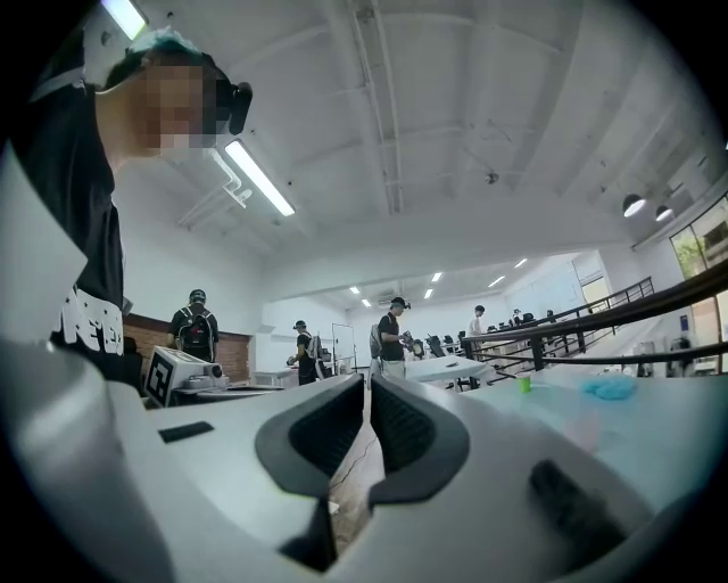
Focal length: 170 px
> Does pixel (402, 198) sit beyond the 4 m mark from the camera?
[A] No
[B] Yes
[A]
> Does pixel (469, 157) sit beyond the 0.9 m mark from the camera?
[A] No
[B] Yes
[B]
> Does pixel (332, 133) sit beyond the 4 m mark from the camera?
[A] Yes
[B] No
[B]
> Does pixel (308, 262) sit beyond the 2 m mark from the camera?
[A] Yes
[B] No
[A]
